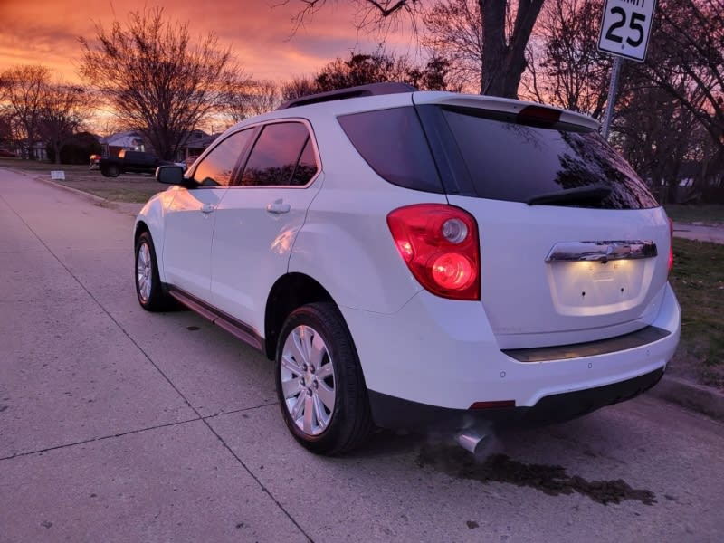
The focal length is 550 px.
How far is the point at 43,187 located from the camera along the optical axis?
24.7m

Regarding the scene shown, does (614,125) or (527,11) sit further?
(614,125)

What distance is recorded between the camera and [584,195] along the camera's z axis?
2.63 metres

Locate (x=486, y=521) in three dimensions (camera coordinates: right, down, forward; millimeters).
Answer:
(568, 1142, 2504)

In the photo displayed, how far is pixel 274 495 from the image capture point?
264cm

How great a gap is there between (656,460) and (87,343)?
430 centimetres

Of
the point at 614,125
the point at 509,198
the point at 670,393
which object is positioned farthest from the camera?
the point at 614,125

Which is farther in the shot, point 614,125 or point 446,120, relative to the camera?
point 614,125

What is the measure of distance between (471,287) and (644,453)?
1.79 metres

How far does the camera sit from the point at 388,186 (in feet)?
8.50

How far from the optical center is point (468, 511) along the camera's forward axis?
2.57 meters

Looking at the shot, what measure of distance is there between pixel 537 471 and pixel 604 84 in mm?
16790

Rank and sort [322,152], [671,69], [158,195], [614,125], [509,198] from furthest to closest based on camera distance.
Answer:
1. [614,125]
2. [671,69]
3. [158,195]
4. [322,152]
5. [509,198]

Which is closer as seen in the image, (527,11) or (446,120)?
(446,120)

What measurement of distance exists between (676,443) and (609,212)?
1.63 m

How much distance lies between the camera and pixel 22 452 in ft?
9.52

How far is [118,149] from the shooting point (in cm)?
7981

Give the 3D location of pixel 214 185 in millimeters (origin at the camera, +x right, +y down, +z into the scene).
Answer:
(-1156, -672, 4312)

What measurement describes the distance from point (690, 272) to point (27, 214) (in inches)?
577

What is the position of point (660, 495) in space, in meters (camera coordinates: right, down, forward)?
(1.52, 1.14, 2.79)

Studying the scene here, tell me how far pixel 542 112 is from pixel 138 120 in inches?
1086

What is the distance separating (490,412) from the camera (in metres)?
2.33

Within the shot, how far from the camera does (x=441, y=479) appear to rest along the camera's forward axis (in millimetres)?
2844
